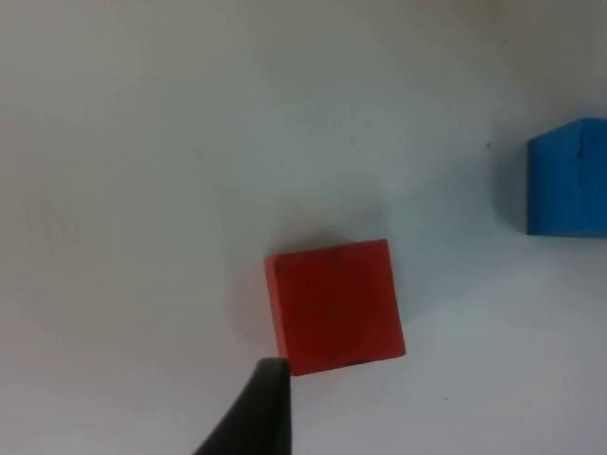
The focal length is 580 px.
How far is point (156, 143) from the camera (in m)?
0.28
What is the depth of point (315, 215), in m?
0.28
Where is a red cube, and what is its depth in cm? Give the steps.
Location: (332, 294)
Endpoints: (324, 248), (344, 366)
Size in the image = √((344 - 324)² + (366 - 248)²) = 120 px
Real size ≈ 4.8 cm
Depth = focal length × real size / size in the image = 580 × 4.8 / 120 = 23.2 cm
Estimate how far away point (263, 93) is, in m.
0.28
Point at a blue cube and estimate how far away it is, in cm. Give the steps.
Location: (565, 156)
Endpoints: (567, 124), (567, 235)
Size in the image = 235 - 124 = 111 px
Real size ≈ 5.0 cm
Depth = focal length × real size / size in the image = 580 × 5.0 / 111 = 26.1 cm
